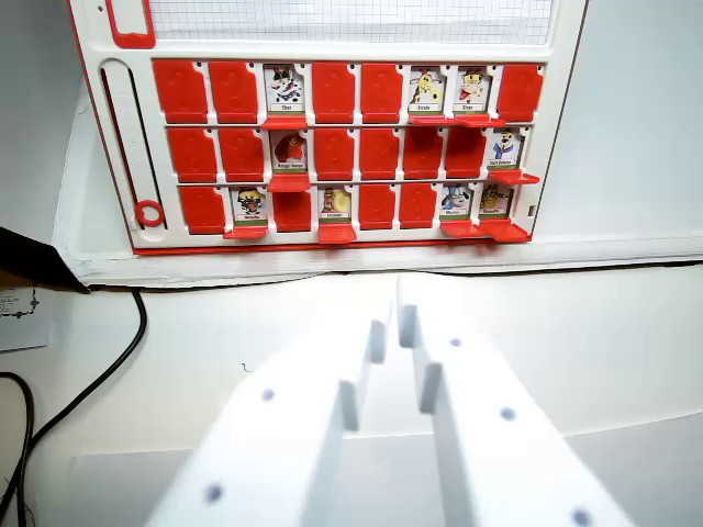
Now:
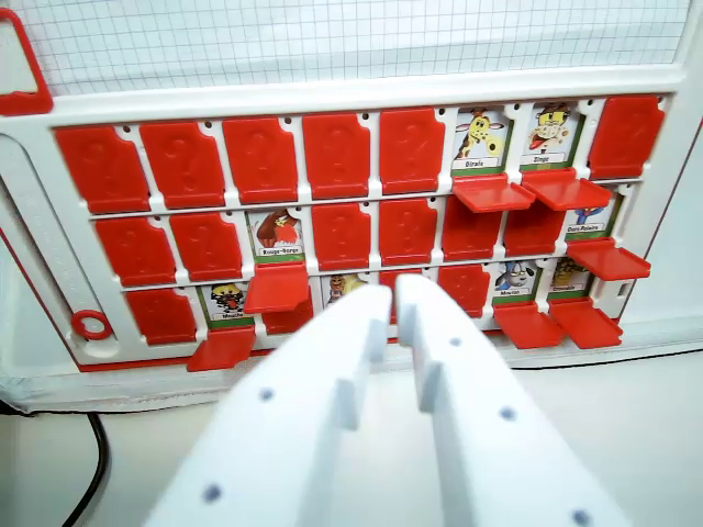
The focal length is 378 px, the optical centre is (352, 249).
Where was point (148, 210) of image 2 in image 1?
[205, 122]
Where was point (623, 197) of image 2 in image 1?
[524, 137]
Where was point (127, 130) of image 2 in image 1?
[200, 64]
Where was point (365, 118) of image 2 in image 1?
[352, 67]
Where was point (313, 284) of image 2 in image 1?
[312, 193]
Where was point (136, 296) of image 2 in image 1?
[187, 191]
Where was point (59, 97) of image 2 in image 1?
[159, 39]
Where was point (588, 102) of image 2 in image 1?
[492, 67]
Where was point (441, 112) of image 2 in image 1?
[400, 67]
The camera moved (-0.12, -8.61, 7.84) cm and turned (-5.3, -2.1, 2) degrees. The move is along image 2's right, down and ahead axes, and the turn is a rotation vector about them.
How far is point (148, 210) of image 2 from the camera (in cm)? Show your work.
Match in image 1: (205, 122)
Lens distortion: small
Corrected for the turn = (205, 122) rotated by (5.3, 2.1, -2) degrees = (211, 89)
Parallax in y = 89 - 210 = -121 px
Pixels from centre = 89 - 249 = -160 px
Depth = (focal length × move down - pixels from centre × move ahead) / parallax = (378 × (-8.61) - (-160) × 7.84) / (-121) = (-3254.58 - (-1254.4)) / (-121) = -2000.18 / (-121) = 16.5 cm
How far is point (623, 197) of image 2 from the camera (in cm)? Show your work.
Match in image 1: (524, 137)
Lens distortion: small
Corrected for the turn = (524, 137) rotated by (5.3, 2.1, -2) degrees = (542, 89)
Parallax in y = 89 - 197 = -108 px
Pixels from centre = 89 - 249 = -160 px
Depth = (focal length × move down - pixels from centre × move ahead) / parallax = (378 × (-8.61) - (-160) × 7.84) / (-108) = (-3254.58 - (-1254.4)) / (-108) = -2000.18 / (-108) = 18.5 cm
